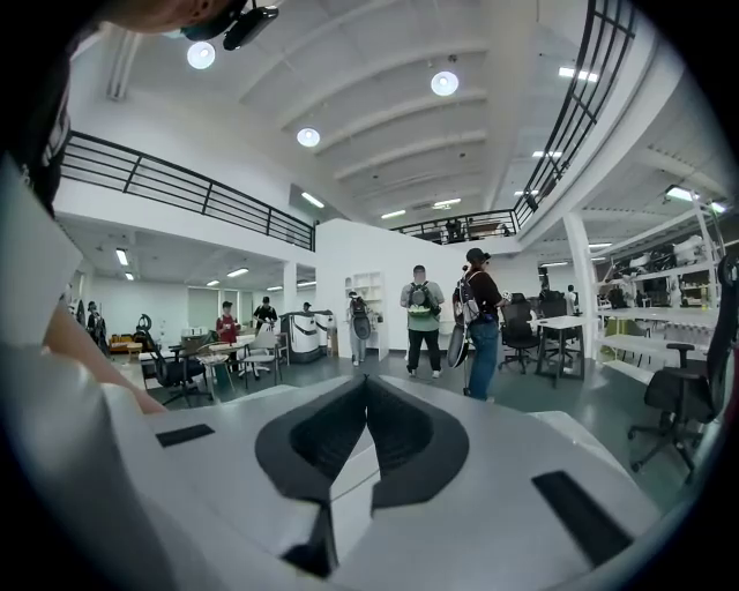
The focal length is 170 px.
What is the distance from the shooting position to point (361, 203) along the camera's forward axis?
7171 millimetres

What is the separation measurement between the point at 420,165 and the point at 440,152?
80.0cm

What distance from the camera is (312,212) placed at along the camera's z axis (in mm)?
6291

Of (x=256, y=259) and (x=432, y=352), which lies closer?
(x=432, y=352)

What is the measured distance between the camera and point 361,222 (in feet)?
23.803

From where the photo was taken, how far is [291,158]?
12.874 ft

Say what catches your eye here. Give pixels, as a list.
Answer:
- hall (445, 311)

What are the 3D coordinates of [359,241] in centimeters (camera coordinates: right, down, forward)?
(-26.2, -118.5, 403.5)

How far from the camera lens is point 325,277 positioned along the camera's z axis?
440.2cm

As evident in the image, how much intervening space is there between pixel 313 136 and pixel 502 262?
5.803m

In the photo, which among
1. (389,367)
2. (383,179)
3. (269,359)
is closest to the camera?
(269,359)

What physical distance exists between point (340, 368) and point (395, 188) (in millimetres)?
6586

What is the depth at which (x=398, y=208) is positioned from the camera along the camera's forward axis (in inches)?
298.23

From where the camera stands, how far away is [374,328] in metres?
3.617

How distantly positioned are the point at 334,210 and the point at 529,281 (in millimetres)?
6772

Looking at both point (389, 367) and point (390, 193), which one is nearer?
point (389, 367)

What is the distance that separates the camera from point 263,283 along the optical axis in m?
6.198

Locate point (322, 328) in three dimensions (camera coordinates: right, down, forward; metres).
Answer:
(-1.075, 0.821, 3.785)
